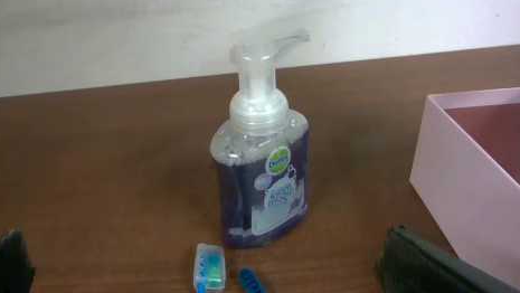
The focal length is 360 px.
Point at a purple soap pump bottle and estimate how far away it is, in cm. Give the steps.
Location: (257, 148)
Edges: (213, 138), (307, 139)
Apparent size = sqrt((307 - 213)**2 + (139 - 138)**2) = 94 px
True size ~ 7.1 cm
Distance from the camera = focal length * true size / apparent size = 360 * 7.1 / 94 = 27.2 cm
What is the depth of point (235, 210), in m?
0.280
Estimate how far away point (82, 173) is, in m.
0.426
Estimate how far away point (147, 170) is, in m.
0.417
